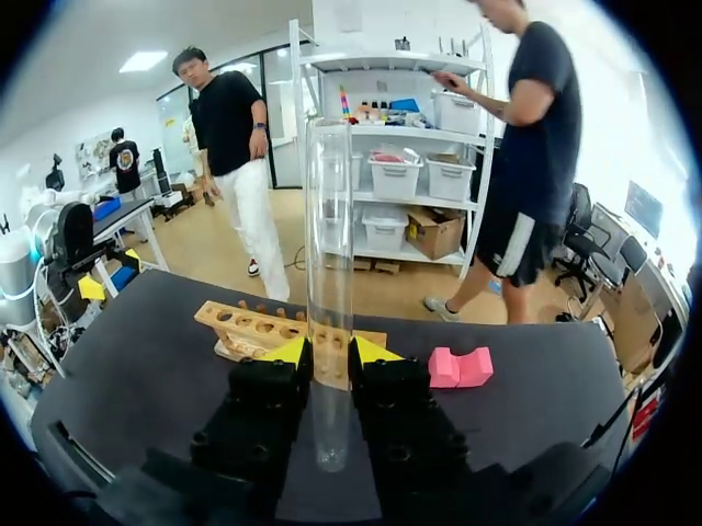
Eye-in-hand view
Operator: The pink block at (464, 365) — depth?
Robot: Around 247 millimetres.
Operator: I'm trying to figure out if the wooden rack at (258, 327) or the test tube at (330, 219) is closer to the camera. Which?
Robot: The test tube is nearer the lens.
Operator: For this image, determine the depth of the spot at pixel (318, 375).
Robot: Roughly 97 millimetres.
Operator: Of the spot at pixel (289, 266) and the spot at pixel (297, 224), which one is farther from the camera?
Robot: That's the spot at pixel (297, 224).
